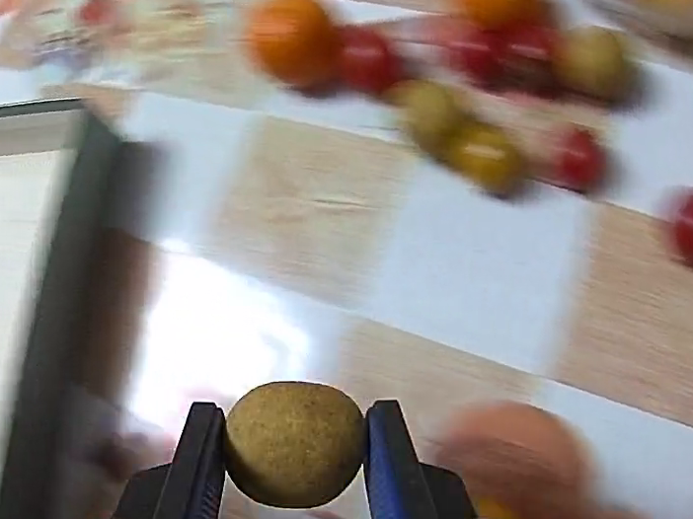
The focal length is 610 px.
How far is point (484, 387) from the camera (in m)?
0.177
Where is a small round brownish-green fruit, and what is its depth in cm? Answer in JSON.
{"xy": [294, 452], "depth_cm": 10.4}
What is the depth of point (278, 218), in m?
0.219
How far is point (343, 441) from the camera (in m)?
0.106
